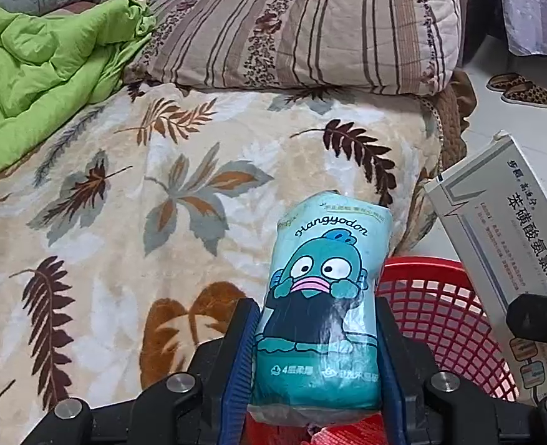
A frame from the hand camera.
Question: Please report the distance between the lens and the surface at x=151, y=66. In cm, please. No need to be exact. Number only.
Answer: 66

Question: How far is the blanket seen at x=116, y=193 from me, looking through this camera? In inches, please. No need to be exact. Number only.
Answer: 17

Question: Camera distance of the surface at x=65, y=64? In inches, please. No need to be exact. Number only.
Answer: 24

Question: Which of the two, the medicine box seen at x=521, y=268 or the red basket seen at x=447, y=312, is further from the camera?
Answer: red basket

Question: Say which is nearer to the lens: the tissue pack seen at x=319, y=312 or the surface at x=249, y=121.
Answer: tissue pack seen at x=319, y=312

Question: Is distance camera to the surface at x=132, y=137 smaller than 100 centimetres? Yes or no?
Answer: Yes

